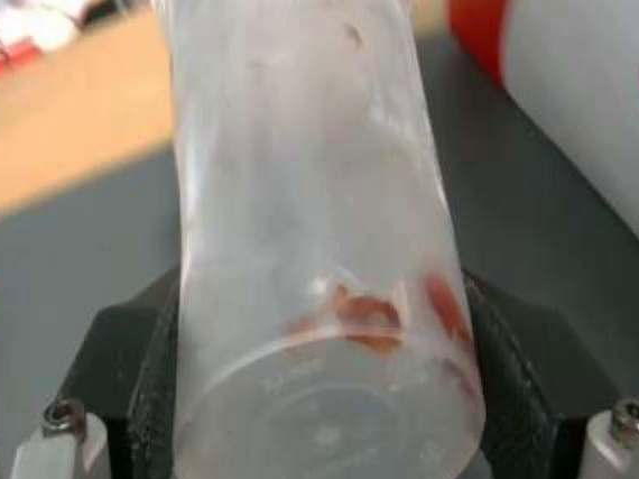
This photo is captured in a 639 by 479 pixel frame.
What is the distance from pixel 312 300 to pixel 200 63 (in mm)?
58

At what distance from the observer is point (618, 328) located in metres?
0.171

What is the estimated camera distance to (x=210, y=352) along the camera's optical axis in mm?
99

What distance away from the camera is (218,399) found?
0.097m

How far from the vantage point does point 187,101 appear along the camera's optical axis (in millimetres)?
128

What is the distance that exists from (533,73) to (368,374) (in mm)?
149

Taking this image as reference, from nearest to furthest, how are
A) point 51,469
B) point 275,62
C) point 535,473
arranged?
1. point 51,469
2. point 535,473
3. point 275,62

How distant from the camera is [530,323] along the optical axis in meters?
0.106

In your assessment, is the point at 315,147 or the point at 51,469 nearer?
the point at 51,469

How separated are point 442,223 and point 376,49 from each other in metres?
0.033

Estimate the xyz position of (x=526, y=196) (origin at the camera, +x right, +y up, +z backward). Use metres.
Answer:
(0.080, 0.012, -0.220)

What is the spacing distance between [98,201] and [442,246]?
0.861 feet

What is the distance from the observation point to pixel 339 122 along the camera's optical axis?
0.110 metres

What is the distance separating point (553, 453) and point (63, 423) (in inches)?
3.00

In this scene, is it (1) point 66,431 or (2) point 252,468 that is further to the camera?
(2) point 252,468

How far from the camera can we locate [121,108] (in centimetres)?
40.5

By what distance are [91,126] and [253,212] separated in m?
0.338

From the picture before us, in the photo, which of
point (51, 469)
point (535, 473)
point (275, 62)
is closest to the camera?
point (51, 469)

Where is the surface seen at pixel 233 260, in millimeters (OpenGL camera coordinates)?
(-17, -3, -103)

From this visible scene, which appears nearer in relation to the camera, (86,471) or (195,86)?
(86,471)

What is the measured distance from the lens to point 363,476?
0.363 feet

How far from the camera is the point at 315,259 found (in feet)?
0.318

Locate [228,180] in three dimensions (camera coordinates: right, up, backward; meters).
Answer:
(-0.019, 0.009, -0.111)
